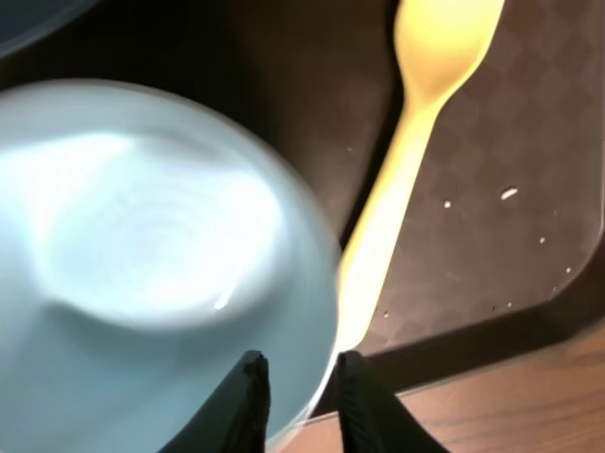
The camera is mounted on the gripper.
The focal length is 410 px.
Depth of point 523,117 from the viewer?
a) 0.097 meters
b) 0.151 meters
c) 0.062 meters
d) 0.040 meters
b)

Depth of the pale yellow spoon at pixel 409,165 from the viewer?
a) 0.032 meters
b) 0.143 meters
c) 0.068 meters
b)

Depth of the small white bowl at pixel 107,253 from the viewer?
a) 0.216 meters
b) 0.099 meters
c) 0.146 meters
c)

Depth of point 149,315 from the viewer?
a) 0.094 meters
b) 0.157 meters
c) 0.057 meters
b)

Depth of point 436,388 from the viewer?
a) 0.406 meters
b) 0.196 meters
b)

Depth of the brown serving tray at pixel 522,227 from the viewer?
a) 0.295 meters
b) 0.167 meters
b)

